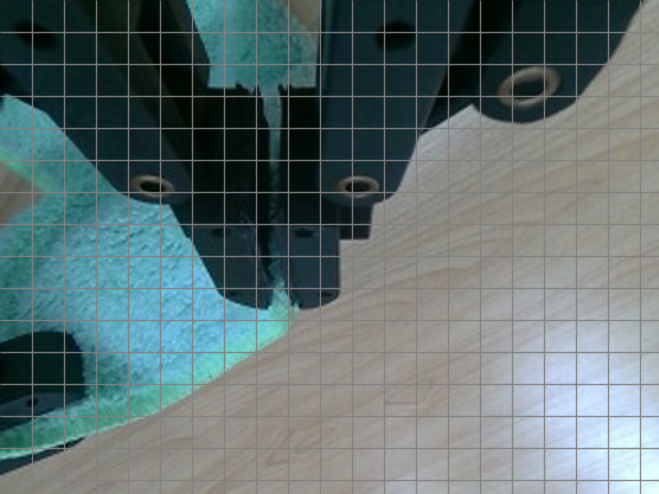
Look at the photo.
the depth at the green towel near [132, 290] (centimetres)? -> Approx. 12.7 cm
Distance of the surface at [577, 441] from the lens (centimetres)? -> Approx. 29.0 cm
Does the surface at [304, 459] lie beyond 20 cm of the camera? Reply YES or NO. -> YES
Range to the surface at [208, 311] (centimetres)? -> Approx. 11.7 cm
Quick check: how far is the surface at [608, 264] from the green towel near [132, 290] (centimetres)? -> Approx. 19.0 cm
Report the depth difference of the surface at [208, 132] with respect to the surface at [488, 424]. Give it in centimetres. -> Approx. -20.4 cm
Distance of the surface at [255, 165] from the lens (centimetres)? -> Approx. 8.5 cm
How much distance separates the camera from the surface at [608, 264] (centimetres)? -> Approx. 21.7 cm
